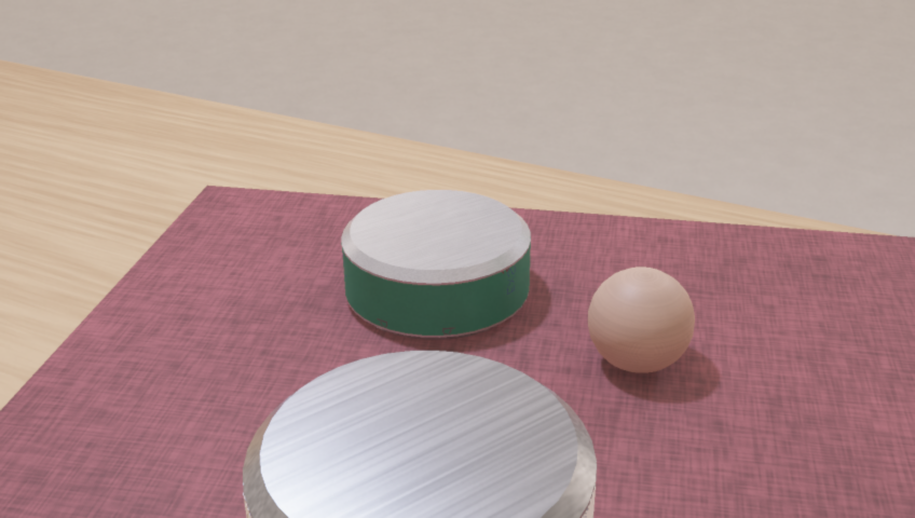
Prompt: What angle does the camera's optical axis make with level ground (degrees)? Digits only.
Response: 29

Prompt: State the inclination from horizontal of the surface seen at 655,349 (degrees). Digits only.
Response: 90

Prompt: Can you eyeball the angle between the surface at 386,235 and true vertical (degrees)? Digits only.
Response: 90

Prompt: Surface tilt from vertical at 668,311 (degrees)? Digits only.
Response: 40

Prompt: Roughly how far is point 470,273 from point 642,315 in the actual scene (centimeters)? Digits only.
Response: 7.5

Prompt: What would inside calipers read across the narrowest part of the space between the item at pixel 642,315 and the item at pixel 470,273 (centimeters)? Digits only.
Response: 3.8

